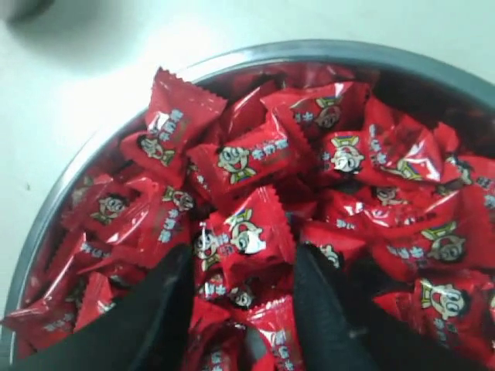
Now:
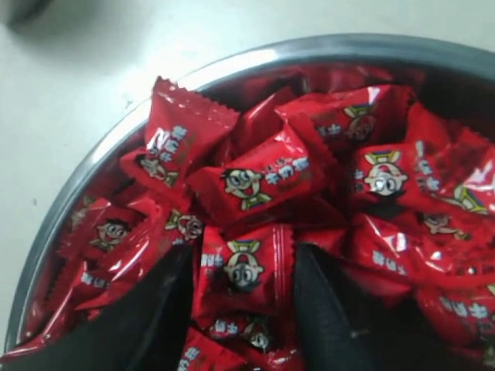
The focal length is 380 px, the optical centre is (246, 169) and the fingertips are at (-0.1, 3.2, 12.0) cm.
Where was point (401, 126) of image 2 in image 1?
[360, 116]
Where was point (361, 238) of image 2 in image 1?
[328, 209]
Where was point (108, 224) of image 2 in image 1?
[109, 198]
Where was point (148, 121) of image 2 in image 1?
[149, 107]
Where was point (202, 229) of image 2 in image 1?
[193, 203]
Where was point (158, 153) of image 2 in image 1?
[158, 133]
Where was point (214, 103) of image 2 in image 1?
[206, 91]
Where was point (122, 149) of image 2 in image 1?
[123, 132]
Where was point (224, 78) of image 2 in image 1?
[216, 73]
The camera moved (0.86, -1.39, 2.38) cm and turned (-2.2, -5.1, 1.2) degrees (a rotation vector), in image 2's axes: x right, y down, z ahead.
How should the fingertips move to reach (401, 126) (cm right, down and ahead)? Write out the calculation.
Match in image 1: (360, 116)
Lens distortion: small
With the camera's turn undone = (360, 116) rotated by (2.2, 5.1, -1.2) degrees = (398, 96)
Disparity in y = 96 - 126 = -30 px
Pixels from centre = 96 - 169 = -73 px
Depth = (focal length × move down - pixels from centre × move ahead) / disparity = (380 × (-1.39) - (-73) × 2.38) / (-30) = (-528.2 - (-173.74)) / (-30) = -354.46 / (-30) = 11.8 cm
Right of the camera = (x - centre x) × depth / focal length = (401 - 246) × 11.8 / 380 = 4.8 cm
Down from the camera = (y - centre y) × depth / focal length = (126 - 169) × 11.8 / 380 = -1.3 cm
Offset = (right, down, depth) - fingertips = (4.8, -1.3, 11.8) - (-0.1, 3.2, 12.0) = (4.9, -4.5, -0.2) cm
Between the fingers? no
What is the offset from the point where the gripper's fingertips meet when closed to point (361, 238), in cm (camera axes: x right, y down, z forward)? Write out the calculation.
Match in image 1: (328, 209)
Lens distortion: small
With the camera's turn undone = (328, 209) rotated by (2.2, 5.1, -1.2) degrees = (365, 193)
Disparity in y = 193 - 238 = -45 px
Pixels from centre = 193 - 169 = 24 px
Depth = (focal length × move down - pixels from centre × move ahead) / disparity = (380 × (-1.39) - 24 × 2.38) / (-45) = (-528.2 - 57.12) / (-45) = -585.32 / (-45) = 13.0 cm
Right of the camera = (x - centre x) × depth / focal length = (361 - 246) × 13.0 / 380 = 3.9 cm
Down from the camera = (y - centre y) × depth / focal length = (238 - 169) × 13.0 / 380 = 2.4 cm
Offset = (right, down, depth) - fingertips = (3.9, 2.4, 13.0) - (-0.1, 3.2, 12.0) = (4.0, -0.8, 1.0) cm
Between the fingers? maybe
